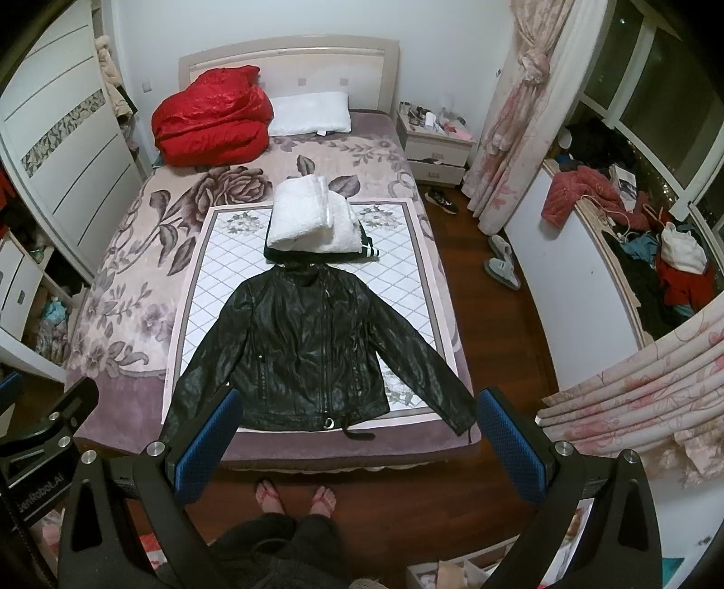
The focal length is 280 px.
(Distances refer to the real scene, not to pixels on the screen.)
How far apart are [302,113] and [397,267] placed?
1.177m

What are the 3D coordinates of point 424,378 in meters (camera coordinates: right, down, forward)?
(0.175, 0.187, 0.742)

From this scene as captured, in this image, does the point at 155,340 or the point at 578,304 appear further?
the point at 578,304

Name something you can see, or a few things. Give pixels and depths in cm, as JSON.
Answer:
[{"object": "nightstand", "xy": [437, 145], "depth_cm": 156.3}]

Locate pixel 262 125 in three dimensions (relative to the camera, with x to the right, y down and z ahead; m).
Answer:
(-0.510, -0.963, 1.176)

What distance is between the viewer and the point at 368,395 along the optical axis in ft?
2.335

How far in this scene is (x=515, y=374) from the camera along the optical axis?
1278 millimetres

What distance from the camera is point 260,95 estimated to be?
112.8cm

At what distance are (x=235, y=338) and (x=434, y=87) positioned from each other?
1.918 m

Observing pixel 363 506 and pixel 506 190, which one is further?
pixel 506 190

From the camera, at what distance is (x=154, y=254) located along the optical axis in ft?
2.950

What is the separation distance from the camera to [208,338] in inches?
29.60

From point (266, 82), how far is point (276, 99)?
0.154m

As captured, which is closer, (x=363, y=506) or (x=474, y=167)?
(x=363, y=506)

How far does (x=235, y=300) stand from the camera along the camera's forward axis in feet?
2.660

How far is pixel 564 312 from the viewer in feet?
3.848

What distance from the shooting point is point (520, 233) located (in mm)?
1508

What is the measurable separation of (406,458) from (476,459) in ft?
1.952
